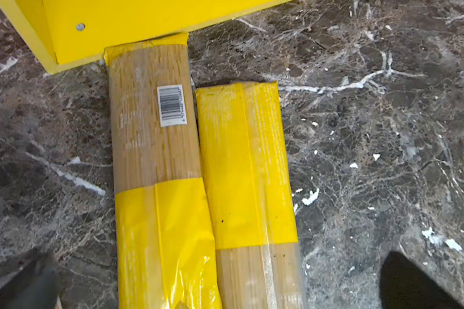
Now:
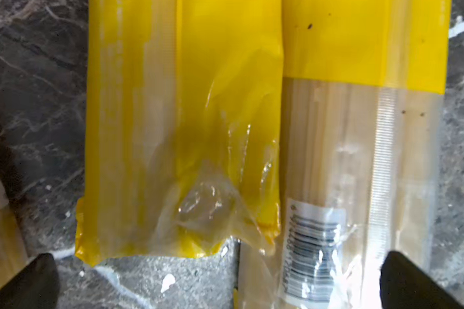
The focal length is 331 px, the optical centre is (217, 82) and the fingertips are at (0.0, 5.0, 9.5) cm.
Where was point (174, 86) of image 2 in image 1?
[160, 268]
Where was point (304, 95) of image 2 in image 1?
[225, 257]
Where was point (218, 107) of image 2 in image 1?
[182, 274]
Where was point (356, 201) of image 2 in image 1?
out of view
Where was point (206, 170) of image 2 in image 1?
out of view
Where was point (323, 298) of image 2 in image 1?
out of view
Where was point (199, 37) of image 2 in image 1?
[169, 239]
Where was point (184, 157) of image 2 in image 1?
[170, 306]
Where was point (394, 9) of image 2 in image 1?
[259, 204]
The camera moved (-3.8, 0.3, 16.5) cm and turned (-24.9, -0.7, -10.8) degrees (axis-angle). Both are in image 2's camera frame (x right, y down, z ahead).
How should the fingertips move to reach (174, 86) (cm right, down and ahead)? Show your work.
Match in image 1: (160, 268)
Lens distortion: small, but non-square pixels can throw off triangulation
Estimated depth ~ 12.0 cm
Right of the camera = (x - centre x) * depth / focal length = (174 - 217) * 12.0 / 331 = -1.6 cm
Down from the camera = (y - centre y) * depth / focal length = (86 - 82) * 12.0 / 331 = 0.1 cm
Offset = (right, down, depth) - fingertips = (-1.6, 0.1, 12.0) - (0.0, 5.0, 9.5) = (-1.6, -4.9, 2.5) cm
If I closed now, would that point be between the fingertips? no
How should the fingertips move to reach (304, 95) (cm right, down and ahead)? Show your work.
Match in image 1: (225, 257)
Lens distortion: small
Without the rotation = (225, 257) rotated by (24.9, 0.7, 10.8) degrees = (211, 99)
Parallax in x = 211 - 304 = -93 px
Pixels from centre = 211 - 217 = -6 px
Depth = (focal length * move right - pixels from centre * move ahead) / parallax = (331 * (-3.8) - (-6) * 16.5) / (-93) = (-1257.8 - (-99)) / (-93) = -1158.8 / (-93) = 12.5 cm
Right of the camera = (x - centre x) * depth / focal length = (304 - 217) * 12.5 / 331 = 3.3 cm
Down from the camera = (y - centre y) * depth / focal length = (95 - 82) * 12.5 / 331 = 0.5 cm
Offset = (right, down, depth) - fingertips = (3.3, 0.5, 12.5) - (0.0, 5.0, 9.5) = (3.3, -4.5, 3.0) cm
If I closed now, would that point be between the fingertips? no
